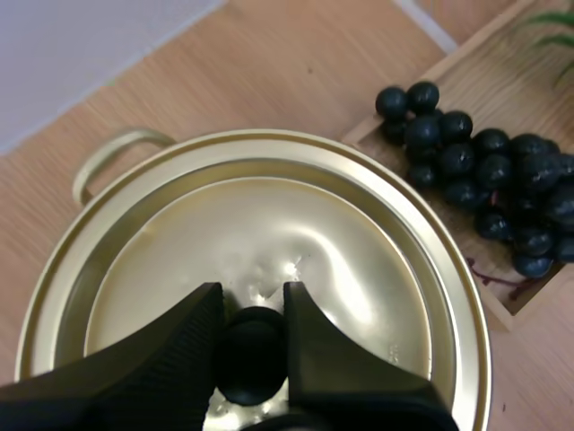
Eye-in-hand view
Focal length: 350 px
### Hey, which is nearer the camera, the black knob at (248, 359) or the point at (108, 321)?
black knob at (248, 359)

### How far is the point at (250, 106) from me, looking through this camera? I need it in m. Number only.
0.256

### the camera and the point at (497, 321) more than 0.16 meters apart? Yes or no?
Yes

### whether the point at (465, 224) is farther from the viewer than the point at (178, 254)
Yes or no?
Yes

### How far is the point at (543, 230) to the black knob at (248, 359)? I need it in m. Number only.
0.183

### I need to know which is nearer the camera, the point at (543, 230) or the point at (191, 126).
point at (543, 230)

